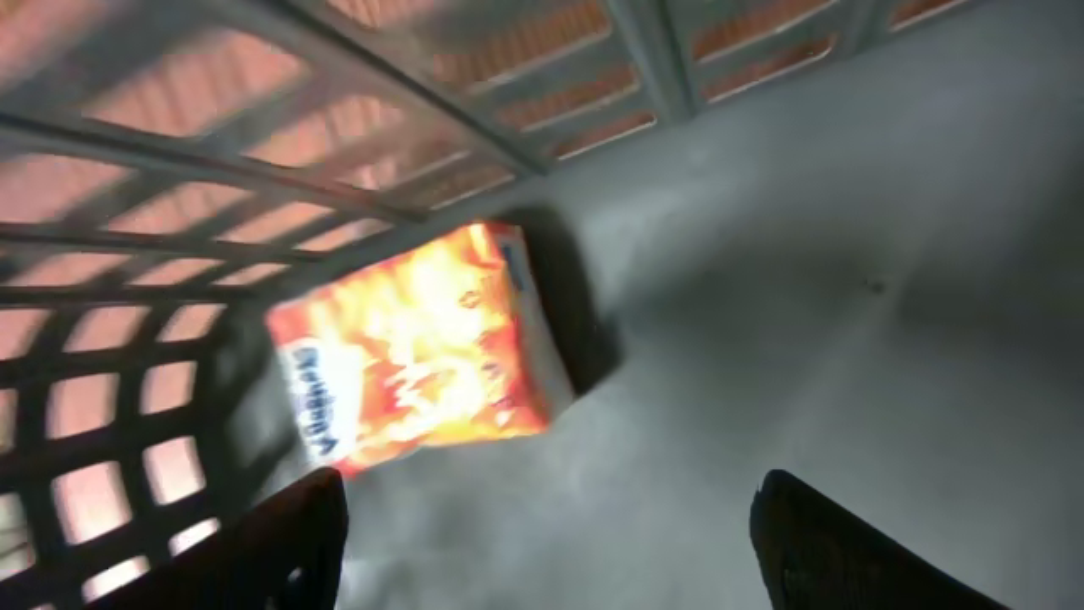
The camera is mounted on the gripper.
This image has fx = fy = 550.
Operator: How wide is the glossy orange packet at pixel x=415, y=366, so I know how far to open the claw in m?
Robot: 0.048 m
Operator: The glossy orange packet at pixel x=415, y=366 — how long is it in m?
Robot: 0.075 m
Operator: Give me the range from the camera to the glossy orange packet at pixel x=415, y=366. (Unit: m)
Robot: 0.140 m
